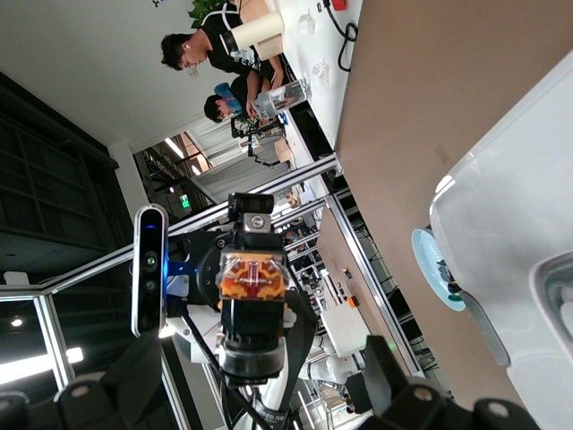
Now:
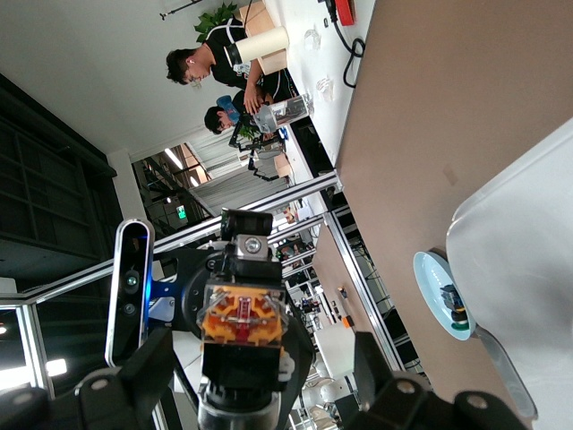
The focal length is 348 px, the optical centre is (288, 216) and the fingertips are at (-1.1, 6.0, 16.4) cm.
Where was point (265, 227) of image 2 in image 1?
[267, 206]
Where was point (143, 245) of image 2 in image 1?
[159, 229]
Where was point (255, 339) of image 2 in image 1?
[263, 295]
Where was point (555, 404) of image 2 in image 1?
[524, 351]
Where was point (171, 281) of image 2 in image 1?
[184, 261]
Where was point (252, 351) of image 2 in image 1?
[261, 305]
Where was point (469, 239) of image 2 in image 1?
[449, 211]
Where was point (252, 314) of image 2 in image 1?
[260, 275]
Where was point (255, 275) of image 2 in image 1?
[261, 245]
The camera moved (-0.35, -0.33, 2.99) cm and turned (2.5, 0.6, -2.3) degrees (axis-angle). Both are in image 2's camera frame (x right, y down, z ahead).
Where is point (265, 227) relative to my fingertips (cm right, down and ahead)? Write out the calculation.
Same point in image 1: (267, 206)
Lens distortion: small
Corrected for the turn = (267, 206) rotated by (-2.5, -0.6, 2.3) degrees = (263, 220)
Shift in y = 220 - 227 = -7 px, too small to triangulate
Depth ~ 21.8 cm
Right of the camera = (x - centre x) * depth / focal length = (265 - 288) * 21.8 / 348 = -1.4 cm
Down from the camera = (y - centre y) * depth / focal length = (227 - 216) * 21.8 / 348 = 0.7 cm
From the fingertips = (right, down, depth) - fingertips = (-1.4, 0.7, 21.8) - (-1.1, 6.0, 16.4) = (-0.3, -5.3, 5.4) cm
Is that point where the fingertips would close? no
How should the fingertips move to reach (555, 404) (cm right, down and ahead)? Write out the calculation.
Same point in image 1: (524, 351)
Lens distortion: small
Corrected for the turn = (524, 351) rotated by (-2.5, -0.6, 2.3) degrees = (517, 377)
Shift in x = 517 - 555 = -38 px
Pixels from centre = 517 - 288 = 229 px
Depth = (focal length * move right - pixels from centre * move ahead) / shift = (348 * (-0.35) - 229 * 2.99) / (-38) = (-121.8 - 684.71) / (-38) = -806.51 / (-38) = 21.2 cm
Right of the camera ~ 16.4 cm
Down from the camera ~ 11.6 cm
From the fingertips = (right, down, depth) - fingertips = (16.4, 11.6, 21.2) - (-1.1, 6.0, 16.4) = (17.5, 5.6, 4.8) cm
Is that point where the fingertips would close? no
